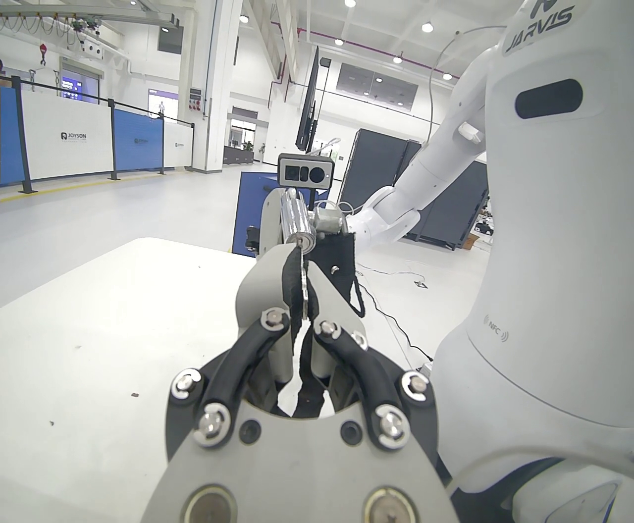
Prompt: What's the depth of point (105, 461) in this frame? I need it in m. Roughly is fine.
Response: 0.2

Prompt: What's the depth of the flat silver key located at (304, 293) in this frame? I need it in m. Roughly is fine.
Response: 0.1

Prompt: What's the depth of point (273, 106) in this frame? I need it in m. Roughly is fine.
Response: 6.3

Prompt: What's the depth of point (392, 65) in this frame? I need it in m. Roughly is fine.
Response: 5.6

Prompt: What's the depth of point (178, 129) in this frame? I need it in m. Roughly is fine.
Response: 4.7

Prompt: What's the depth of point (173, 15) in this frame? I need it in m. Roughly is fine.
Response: 4.2

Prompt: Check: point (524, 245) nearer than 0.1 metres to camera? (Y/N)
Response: N

